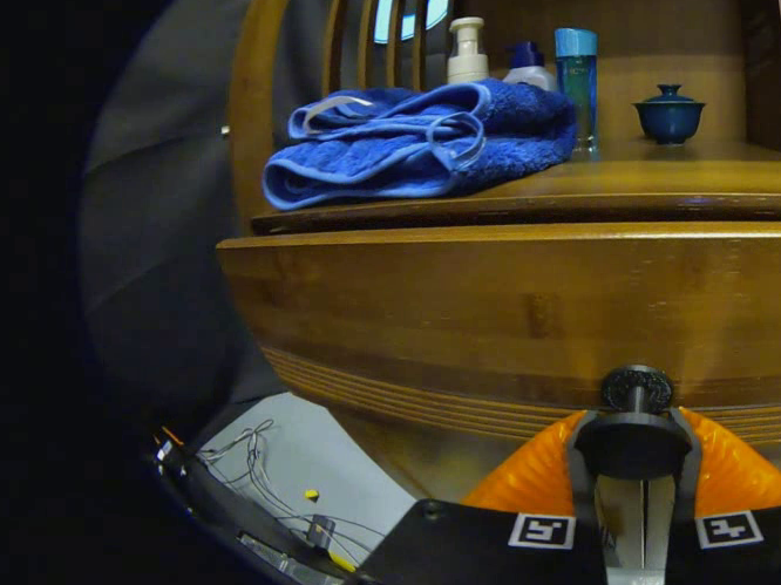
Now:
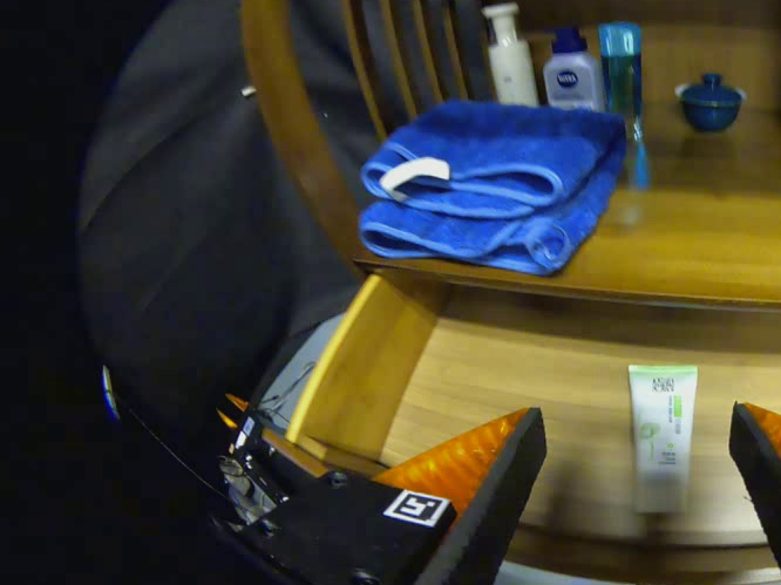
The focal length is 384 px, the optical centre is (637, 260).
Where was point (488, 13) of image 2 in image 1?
[454, 25]
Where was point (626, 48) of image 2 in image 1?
[581, 50]
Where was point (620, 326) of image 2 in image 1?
hidden
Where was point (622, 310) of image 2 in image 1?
hidden
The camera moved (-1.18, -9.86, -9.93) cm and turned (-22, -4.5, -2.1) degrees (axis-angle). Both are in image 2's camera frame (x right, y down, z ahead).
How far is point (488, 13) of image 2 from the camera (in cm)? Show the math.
Match in image 1: (454, 25)
Lens distortion: too large to triangulate
Estimated depth: about 27.0 cm
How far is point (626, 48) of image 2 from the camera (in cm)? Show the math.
Match in image 1: (581, 50)
Lens distortion: too large to triangulate
Estimated depth: about 29.1 cm
